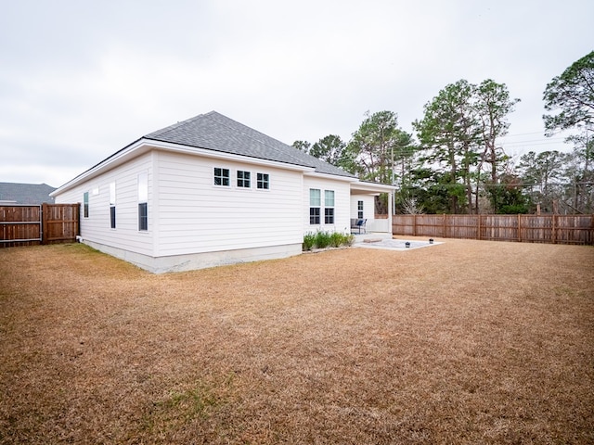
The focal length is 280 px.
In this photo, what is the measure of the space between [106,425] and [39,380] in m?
1.08

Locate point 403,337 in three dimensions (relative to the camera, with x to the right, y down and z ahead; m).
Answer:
(1.26, 1.37, 3.28)

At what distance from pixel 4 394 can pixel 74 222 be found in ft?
48.6

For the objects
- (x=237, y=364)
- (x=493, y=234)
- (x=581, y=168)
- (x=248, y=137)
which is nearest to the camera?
(x=237, y=364)

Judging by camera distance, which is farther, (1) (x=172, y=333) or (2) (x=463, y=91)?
(2) (x=463, y=91)

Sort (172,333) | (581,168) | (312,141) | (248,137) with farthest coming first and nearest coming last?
(312,141)
(581,168)
(248,137)
(172,333)

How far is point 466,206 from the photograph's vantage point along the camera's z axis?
25438 millimetres

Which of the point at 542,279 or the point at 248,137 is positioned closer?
the point at 542,279

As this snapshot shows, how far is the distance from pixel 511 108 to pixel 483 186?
247 inches

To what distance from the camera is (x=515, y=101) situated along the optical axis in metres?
21.5

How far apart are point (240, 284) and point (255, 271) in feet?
4.57

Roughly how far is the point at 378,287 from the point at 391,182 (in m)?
24.4

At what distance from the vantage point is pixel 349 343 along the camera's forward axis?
313 centimetres

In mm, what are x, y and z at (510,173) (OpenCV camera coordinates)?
(17622, -4031, 22953)

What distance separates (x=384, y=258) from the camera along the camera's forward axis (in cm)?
932

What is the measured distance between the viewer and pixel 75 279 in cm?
631

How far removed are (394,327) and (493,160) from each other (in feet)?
82.3

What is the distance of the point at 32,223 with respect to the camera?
41.8ft

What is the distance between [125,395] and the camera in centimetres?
220

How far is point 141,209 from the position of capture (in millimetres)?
7609

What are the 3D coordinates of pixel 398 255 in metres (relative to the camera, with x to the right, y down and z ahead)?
(3.64, 1.18, 9.95)

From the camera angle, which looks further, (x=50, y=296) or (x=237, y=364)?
(x=50, y=296)

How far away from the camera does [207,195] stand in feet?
25.4
